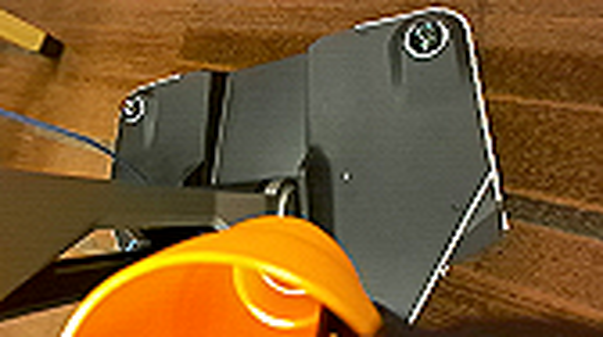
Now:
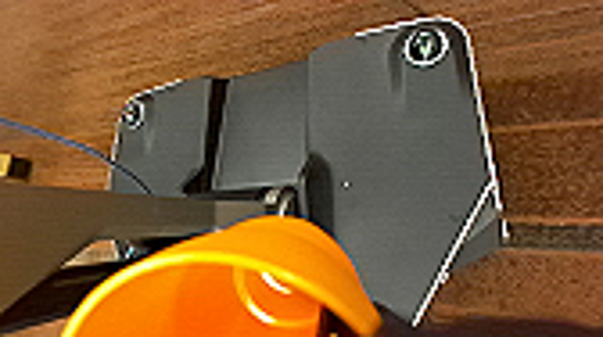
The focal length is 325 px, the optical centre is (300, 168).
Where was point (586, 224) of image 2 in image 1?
[583, 208]
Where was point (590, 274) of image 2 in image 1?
[574, 255]
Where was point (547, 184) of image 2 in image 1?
[560, 164]
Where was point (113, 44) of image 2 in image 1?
out of view
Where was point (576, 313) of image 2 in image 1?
[547, 287]
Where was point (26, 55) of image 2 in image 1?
out of view
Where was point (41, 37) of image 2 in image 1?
out of view
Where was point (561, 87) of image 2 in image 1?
out of view
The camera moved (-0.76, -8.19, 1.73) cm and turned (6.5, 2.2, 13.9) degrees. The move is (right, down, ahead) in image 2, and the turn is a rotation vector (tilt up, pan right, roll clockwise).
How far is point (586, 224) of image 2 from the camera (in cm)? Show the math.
Same point in image 1: (583, 208)
Lens distortion: small
Without the rotation = (583, 208) rotated by (-6.5, -2.2, -13.9) degrees = (570, 177)
Parallax in y = 177 - 224 = -47 px
Pixels from centre = 177 - 168 = 9 px
Depth = (focal length * move down - pixels from centre * move ahead) / parallax = (325 * (-8.19) - 9 * 1.73) / (-47) = (-2661.75 - 15.57) / (-47) = -2677.32 / (-47) = 57.0 cm
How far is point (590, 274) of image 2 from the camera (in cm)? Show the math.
Same point in image 1: (574, 255)
Lens distortion: small
Without the rotation = (574, 255) rotated by (-6.5, -2.2, -13.9) degrees = (577, 224)
Parallax in y = 224 - 274 = -50 px
Pixels from centre = 224 - 168 = 56 px
Depth = (focal length * move down - pixels from centre * move ahead) / parallax = (325 * (-8.19) - 56 * 1.73) / (-50) = (-2661.75 - 96.88) / (-50) = -2758.63 / (-50) = 55.2 cm
